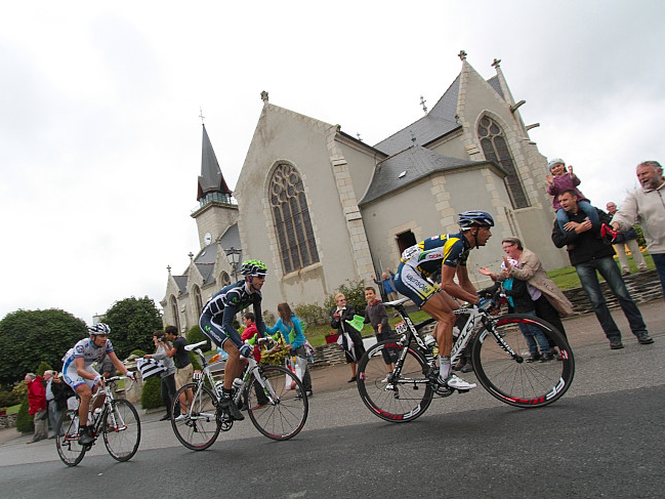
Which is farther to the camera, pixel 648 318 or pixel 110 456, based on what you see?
pixel 648 318

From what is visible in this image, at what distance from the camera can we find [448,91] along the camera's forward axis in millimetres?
27231

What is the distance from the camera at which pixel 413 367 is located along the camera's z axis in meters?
3.71

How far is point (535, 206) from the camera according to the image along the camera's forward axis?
2212 cm

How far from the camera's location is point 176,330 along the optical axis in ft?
28.9

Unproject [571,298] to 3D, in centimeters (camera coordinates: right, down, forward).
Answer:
(549, 113, 915)

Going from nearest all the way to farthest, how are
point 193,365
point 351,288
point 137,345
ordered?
point 193,365 < point 351,288 < point 137,345

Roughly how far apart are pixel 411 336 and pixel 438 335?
0.95 feet

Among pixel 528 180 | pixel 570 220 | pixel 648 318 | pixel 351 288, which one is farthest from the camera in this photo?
pixel 528 180

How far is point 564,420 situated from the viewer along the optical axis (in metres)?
2.93

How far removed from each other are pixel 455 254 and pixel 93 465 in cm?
533

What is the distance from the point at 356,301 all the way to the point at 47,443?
39.3ft

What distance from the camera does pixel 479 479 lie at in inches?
87.3

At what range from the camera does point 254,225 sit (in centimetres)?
2368

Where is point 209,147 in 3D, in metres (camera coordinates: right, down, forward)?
(-17.57, -14.61, 54.67)

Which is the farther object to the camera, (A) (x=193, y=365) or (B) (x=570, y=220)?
(A) (x=193, y=365)

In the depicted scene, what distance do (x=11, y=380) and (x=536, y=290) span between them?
43.8 meters

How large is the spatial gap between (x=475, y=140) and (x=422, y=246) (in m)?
21.3

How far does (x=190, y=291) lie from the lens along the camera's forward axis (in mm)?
37728

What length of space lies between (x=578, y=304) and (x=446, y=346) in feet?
23.7

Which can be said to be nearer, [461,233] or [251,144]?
[461,233]

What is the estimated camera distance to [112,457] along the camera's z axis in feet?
17.3

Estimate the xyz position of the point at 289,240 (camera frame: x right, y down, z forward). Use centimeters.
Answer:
(-252, -54, 2244)
